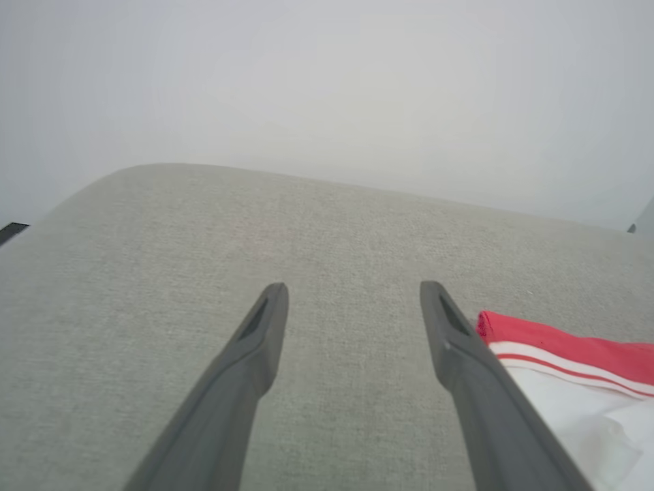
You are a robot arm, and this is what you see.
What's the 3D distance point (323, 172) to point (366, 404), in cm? distance from point (323, 172) to point (366, 404) is roughly 51.8cm
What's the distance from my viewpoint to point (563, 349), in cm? From the look of it, point (563, 349) is 19.1cm from the camera.
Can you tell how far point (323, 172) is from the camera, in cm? Along the camera's viewing axis, point (323, 172) is 65.3cm out.
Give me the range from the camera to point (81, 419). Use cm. The distance between the lens and point (81, 419) is 18.3cm.
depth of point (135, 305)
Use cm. Along the camera's viewing axis, point (135, 305) is 24.5cm out.
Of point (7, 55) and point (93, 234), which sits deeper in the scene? As for point (7, 55) and point (93, 234), the farther away is point (7, 55).
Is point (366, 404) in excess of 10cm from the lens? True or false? true
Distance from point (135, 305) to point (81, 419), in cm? Point (81, 419) and point (135, 305) are 7.9cm apart.
